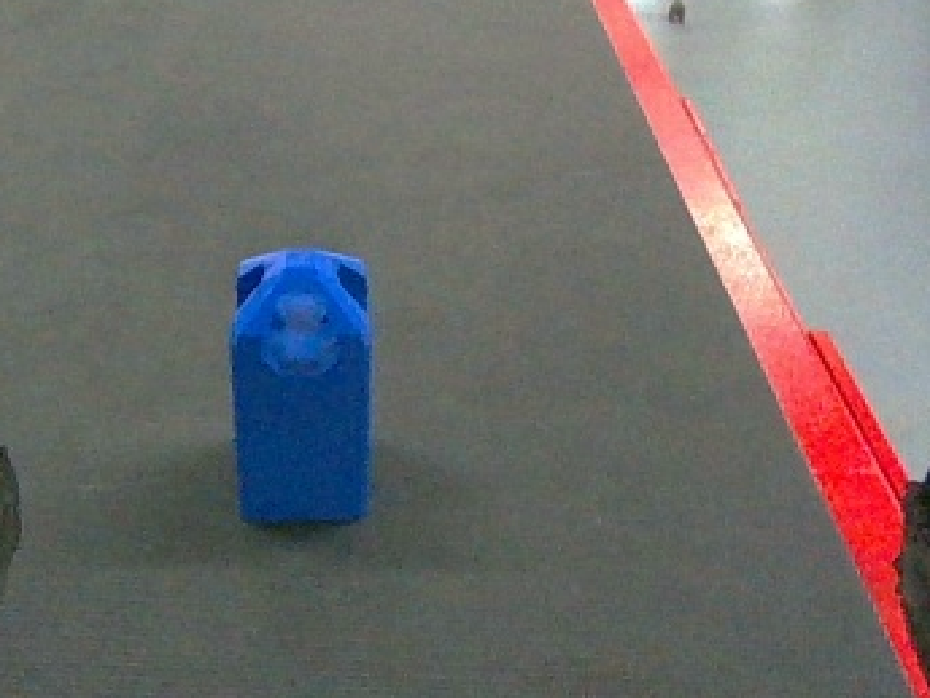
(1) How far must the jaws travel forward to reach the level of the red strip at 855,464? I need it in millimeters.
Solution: Around 242 mm to go.
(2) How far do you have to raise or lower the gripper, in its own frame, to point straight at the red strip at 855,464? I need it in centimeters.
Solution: The up/down move of the end effector in its own frame that lines it up with the red strip at 855,464 is 21.1 cm down.
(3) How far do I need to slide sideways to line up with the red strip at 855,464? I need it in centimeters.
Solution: 18.1 cm right to line up with the red strip at 855,464.
